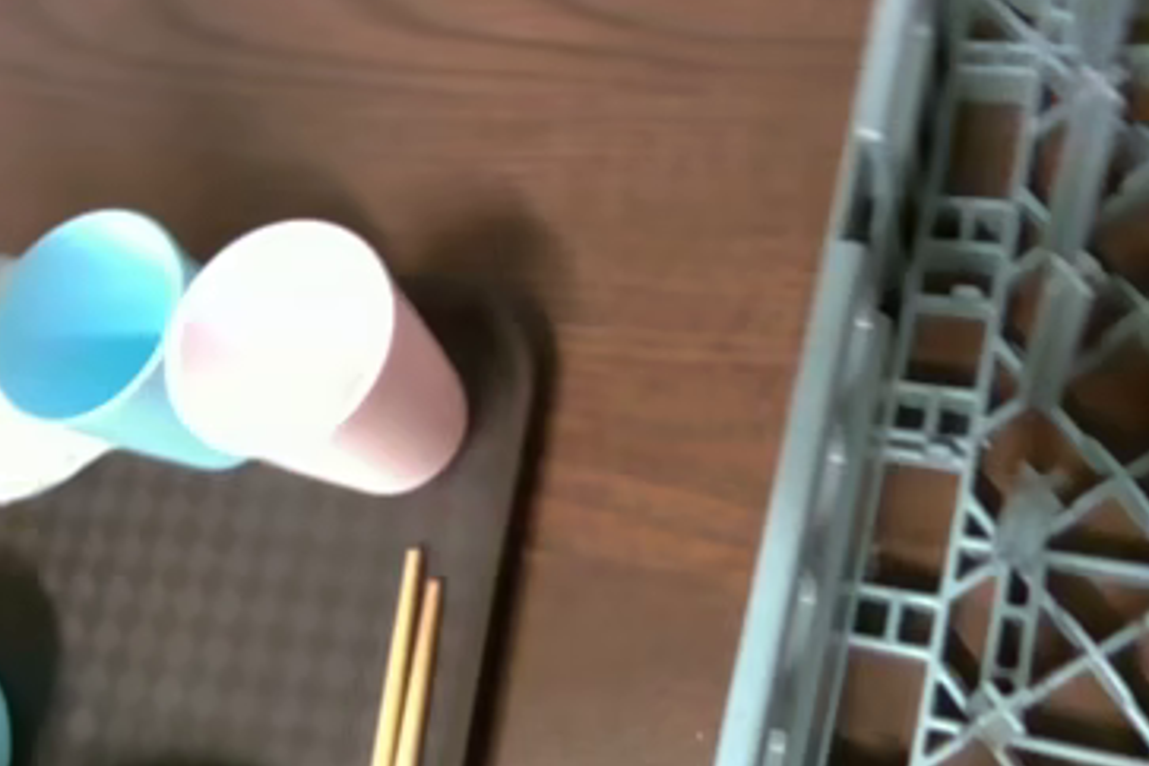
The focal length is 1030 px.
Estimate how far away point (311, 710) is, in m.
0.371
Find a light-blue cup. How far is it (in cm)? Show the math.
Position in the image: (93, 286)
Endpoints: (69, 222), (125, 449)
Apparent size = √((125 − 69)² + (449 − 222)²) = 234 px
Physical size ≈ 7.9 cm
Distance = focal length × physical size / apparent size = 1030 × 7.9 / 234 = 34.8 cm
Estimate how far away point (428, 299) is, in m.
0.399
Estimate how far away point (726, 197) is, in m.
0.380
